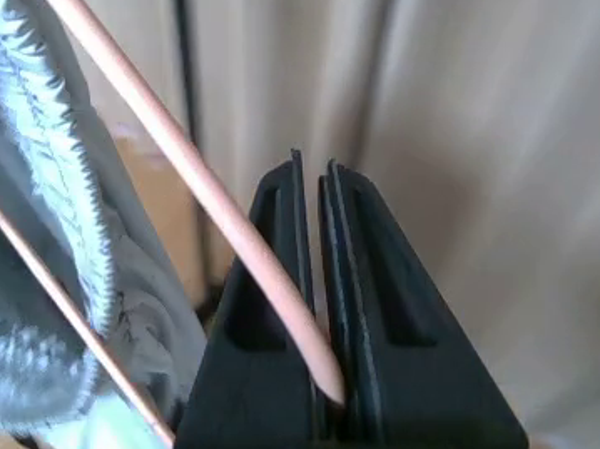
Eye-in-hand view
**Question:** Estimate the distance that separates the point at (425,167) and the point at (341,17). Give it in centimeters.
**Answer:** Straight line: 24.0 cm.

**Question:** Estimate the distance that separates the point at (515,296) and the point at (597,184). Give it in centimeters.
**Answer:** Straight line: 26.6 cm.

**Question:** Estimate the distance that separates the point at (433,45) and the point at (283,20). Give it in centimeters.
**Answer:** Straight line: 19.1 cm.

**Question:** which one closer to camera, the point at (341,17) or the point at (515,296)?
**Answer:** Closer: the point at (341,17)

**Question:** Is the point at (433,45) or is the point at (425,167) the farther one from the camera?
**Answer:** The farther one is the point at (425,167).

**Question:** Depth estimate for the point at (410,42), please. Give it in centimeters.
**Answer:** I'd say 66.9 cm.

